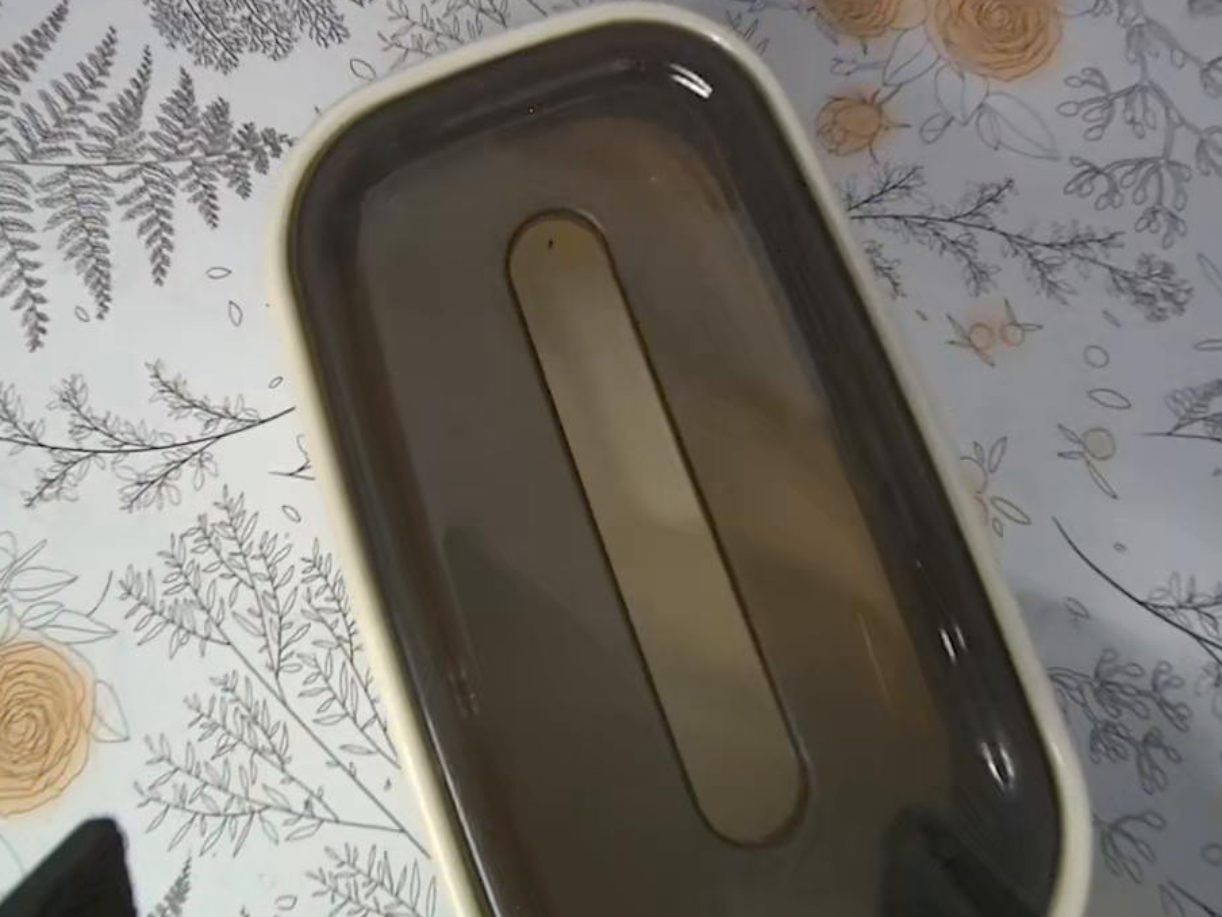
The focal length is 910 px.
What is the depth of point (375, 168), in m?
0.190
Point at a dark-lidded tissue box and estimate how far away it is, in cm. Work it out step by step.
Pixel: (422, 515)
Opposite edges: (384, 690), (939, 465)
Apparent size = √((939 − 384)² + (690 − 465)²) = 599 px
Physical size ≈ 11.3 cm
Depth = focal length × physical size / apparent size = 910 × 11.3 / 599 = 17.2 cm
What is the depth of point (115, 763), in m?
0.230
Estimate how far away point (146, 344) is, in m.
0.253
